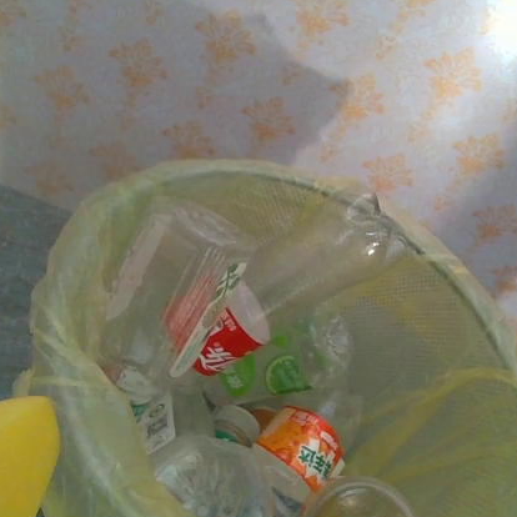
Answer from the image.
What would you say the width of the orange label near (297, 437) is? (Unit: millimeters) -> 54 millimeters wide.
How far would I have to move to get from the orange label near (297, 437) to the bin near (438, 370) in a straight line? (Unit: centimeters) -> They're about 10.8 centimeters apart.
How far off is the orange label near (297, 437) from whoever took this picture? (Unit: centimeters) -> Maybe 34.1 centimeters.
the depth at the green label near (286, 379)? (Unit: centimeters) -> 36.8 centimeters.
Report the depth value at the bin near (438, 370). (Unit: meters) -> Approximately 0.335 meters.
